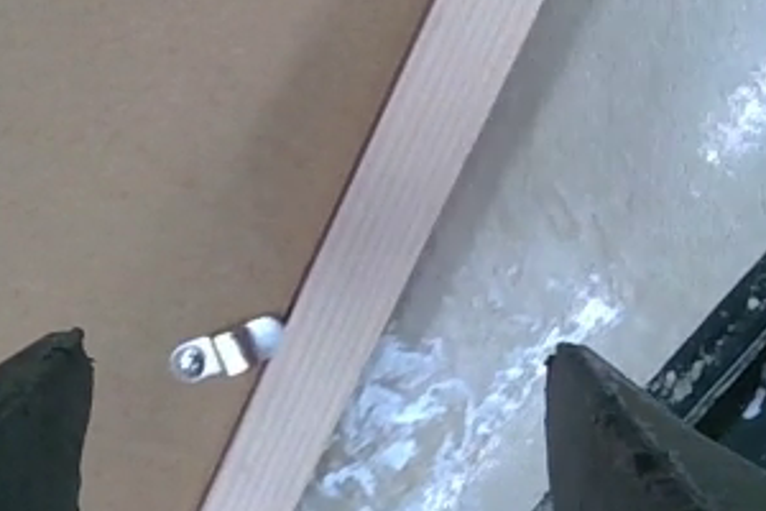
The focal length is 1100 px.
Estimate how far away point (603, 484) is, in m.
0.113
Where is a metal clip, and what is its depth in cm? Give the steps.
Position in the image: (220, 353)
Edges: (172, 372), (281, 334)
Size in the image = sqrt((281 - 172)^2 + (372 - 334)^2) = 115 px
True size ≈ 2.2 cm
Depth = focal length * true size / size in the image = 1100 * 2.2 / 115 = 21.0 cm
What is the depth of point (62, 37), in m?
0.194
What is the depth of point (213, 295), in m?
0.204
